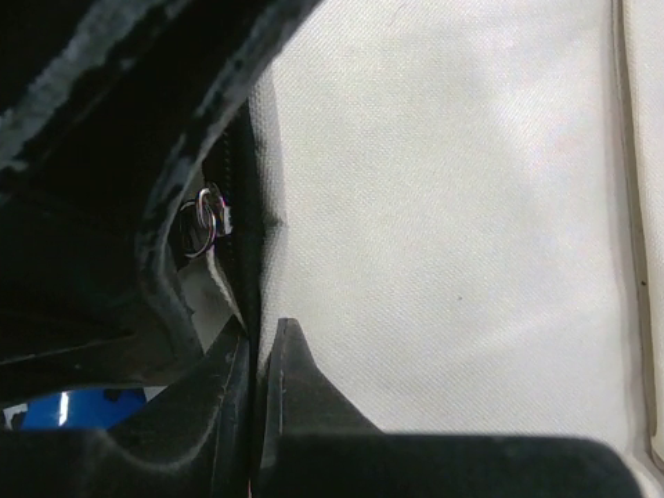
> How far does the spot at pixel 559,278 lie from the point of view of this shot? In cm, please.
20.9 cm
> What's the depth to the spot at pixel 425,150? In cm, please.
19.6 cm
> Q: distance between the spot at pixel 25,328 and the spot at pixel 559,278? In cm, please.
17.2 cm
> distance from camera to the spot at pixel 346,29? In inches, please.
7.4 in
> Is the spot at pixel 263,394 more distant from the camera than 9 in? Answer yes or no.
no
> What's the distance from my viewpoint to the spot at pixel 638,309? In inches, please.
8.6 in
